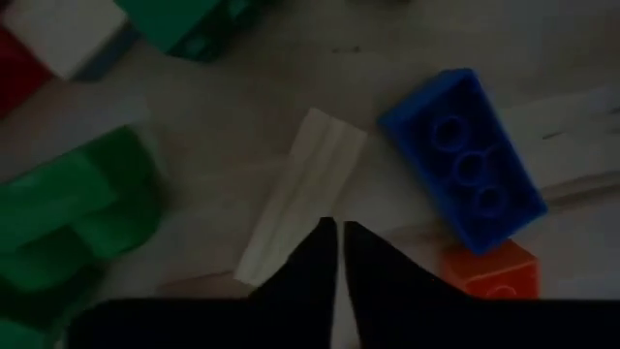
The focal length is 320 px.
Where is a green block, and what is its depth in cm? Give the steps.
Position in the image: (74, 185)
Edges: (53, 160), (79, 215)
Size in the image = √((79 − 53)² + (215 − 160)²) = 61 px
Actual size ≈ 1.9 cm
Depth = focal length × actual size / size in the image = 320 × 1.9 / 61 = 10.0 cm
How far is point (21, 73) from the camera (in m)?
0.106
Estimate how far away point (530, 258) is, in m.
0.129
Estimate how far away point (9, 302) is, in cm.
10.9
